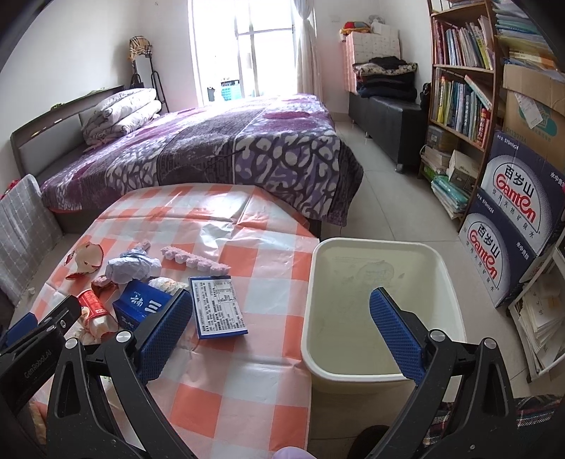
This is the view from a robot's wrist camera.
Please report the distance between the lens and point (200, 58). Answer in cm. Close to 190.3 centimetres.
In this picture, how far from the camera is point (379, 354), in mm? 375 millimetres from the camera.
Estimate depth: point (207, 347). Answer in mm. Approximately 220 millimetres.
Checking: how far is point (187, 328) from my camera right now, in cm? Approximately 23.8 centimetres.
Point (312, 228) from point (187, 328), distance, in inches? Close to 19.8 inches.
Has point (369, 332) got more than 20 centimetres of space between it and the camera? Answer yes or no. yes
